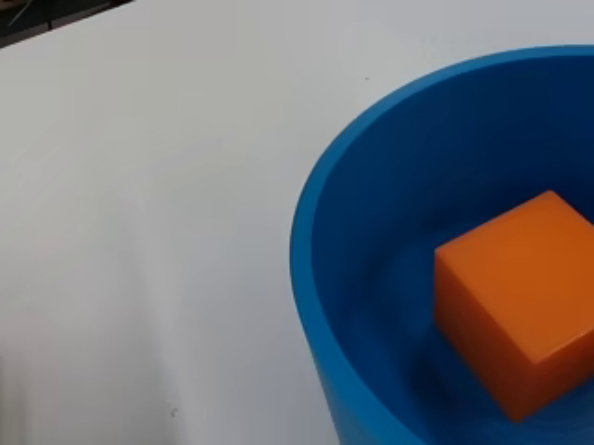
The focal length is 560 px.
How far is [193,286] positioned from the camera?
293mm

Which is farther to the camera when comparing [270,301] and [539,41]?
[539,41]

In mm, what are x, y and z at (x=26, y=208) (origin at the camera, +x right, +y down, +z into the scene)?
(-170, -9, 354)

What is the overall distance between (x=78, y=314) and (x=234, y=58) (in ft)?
0.743

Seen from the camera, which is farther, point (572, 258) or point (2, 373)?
point (2, 373)

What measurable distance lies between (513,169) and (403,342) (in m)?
0.082

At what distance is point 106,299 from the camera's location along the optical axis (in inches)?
11.69

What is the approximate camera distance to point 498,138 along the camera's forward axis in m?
0.215

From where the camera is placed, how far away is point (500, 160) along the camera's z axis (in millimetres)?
224

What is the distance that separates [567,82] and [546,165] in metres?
0.038

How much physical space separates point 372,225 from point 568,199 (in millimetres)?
85

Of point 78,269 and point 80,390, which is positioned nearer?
point 80,390

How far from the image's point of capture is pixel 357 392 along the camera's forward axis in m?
0.126

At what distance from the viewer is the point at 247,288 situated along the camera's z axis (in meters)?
0.286

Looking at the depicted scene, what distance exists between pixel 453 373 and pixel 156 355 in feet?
0.448

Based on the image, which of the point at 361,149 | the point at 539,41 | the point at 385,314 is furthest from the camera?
the point at 539,41

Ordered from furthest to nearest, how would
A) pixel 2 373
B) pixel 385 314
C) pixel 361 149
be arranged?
pixel 2 373 > pixel 385 314 > pixel 361 149

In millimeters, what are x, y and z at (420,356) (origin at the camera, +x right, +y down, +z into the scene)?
(49, 55, 230)

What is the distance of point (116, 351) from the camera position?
0.275 meters

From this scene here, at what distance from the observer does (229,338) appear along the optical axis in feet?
0.883

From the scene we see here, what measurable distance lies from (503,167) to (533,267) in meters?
0.048

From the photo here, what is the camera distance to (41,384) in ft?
0.886

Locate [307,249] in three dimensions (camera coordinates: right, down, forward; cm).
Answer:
(0.2, 0.7, 15.4)
